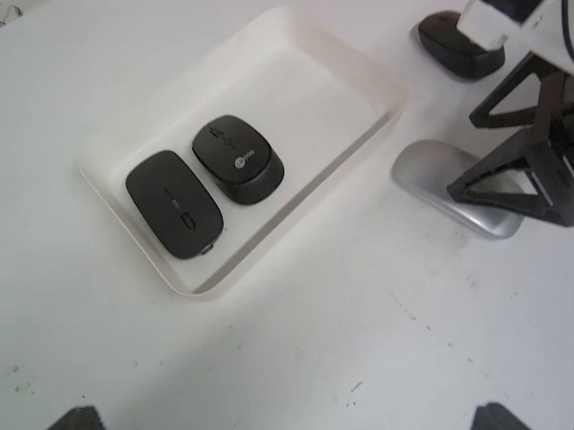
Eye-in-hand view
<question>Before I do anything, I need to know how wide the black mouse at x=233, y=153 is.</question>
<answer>~0.057 metres.</answer>
